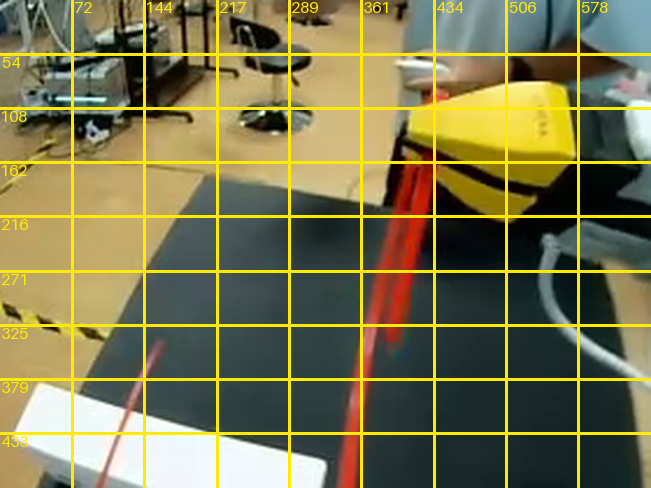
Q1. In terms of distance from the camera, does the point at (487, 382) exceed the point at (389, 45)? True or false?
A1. False

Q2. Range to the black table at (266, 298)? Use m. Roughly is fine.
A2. 0.6 metres

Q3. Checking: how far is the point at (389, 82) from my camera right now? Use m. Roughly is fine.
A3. 3.0 metres

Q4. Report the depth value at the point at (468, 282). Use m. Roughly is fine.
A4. 0.7 metres

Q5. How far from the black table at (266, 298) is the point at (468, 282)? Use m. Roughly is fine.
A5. 0.3 metres

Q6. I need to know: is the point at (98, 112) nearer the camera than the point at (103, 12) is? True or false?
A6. True

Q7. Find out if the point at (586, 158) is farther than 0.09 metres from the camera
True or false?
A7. True

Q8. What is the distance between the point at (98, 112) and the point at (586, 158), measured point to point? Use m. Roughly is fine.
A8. 2.7 metres

